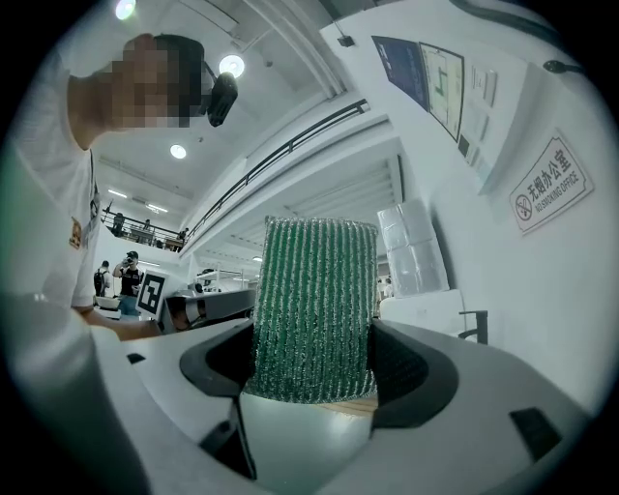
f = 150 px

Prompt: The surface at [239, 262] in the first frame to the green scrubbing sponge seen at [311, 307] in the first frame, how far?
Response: ~5.75 m

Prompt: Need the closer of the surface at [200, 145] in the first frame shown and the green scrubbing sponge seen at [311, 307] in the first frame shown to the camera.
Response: the green scrubbing sponge seen at [311, 307] in the first frame shown

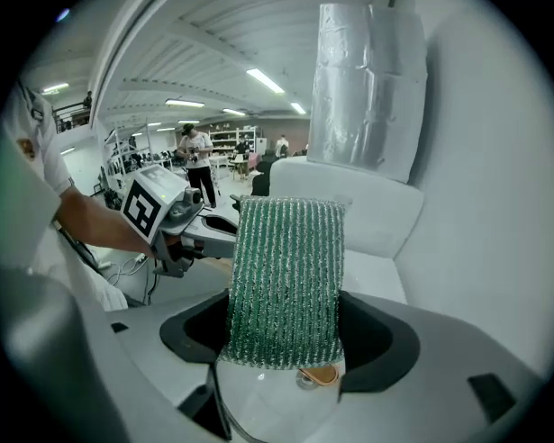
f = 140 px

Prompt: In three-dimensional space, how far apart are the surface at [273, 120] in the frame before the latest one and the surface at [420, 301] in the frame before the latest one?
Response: ~4.48 m

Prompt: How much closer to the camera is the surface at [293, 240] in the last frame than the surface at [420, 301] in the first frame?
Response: 0.61 m

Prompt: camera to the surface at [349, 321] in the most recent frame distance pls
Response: ~0.07 m

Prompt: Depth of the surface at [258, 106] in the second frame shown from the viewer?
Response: ~3.97 m

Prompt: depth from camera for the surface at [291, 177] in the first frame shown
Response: ~1.70 m

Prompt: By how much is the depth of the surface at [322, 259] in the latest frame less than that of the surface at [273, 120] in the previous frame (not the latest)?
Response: 2.81 m

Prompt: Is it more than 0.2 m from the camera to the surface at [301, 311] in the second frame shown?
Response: no

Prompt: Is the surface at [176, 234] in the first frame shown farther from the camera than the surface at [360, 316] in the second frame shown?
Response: yes

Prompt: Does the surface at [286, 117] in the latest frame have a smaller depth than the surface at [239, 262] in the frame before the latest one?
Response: yes

